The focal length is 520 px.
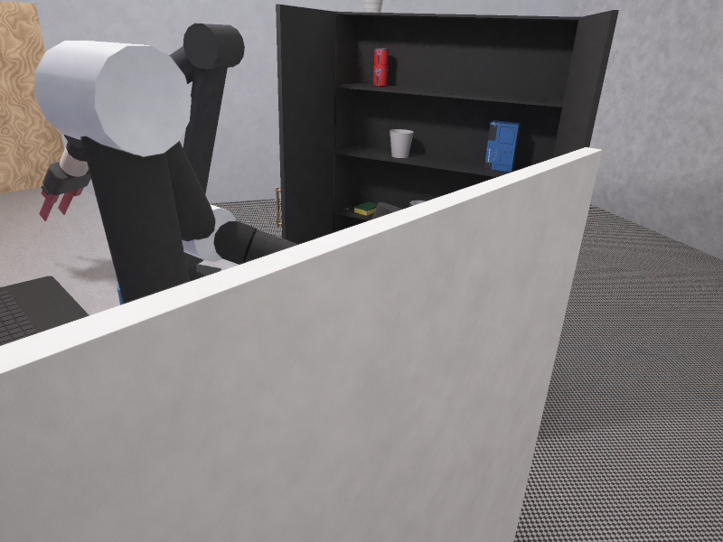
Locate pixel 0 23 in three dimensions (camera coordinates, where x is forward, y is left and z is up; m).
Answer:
(1.526, 1.054, 0.724)

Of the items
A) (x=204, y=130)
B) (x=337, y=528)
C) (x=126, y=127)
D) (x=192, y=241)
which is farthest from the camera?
(x=204, y=130)

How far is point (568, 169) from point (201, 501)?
1.587 feet

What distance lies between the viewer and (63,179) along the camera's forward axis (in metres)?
1.01

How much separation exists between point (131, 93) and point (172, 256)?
0.411 feet

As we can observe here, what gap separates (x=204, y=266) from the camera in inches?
46.75

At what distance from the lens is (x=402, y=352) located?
411 mm

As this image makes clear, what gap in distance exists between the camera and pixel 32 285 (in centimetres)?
106.2

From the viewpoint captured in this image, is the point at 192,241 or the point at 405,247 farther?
the point at 192,241

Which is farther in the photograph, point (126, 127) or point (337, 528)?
point (337, 528)

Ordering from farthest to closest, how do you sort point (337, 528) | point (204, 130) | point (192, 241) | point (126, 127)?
point (204, 130) > point (192, 241) > point (337, 528) > point (126, 127)

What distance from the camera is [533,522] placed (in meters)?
1.40

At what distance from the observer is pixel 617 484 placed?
1529 mm

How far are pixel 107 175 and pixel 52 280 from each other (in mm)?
863

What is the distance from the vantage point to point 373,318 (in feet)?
1.20

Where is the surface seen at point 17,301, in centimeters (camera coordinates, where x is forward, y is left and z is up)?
(99.9, 65.7, -5.8)

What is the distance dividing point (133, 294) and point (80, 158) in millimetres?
719

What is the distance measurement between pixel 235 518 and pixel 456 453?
31.6 centimetres

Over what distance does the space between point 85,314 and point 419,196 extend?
1.45 m

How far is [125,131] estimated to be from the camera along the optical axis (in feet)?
1.10

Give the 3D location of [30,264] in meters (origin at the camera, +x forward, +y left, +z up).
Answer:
(1.181, 0.749, 0.015)

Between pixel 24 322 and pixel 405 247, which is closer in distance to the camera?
pixel 405 247

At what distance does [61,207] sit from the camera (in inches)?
45.32
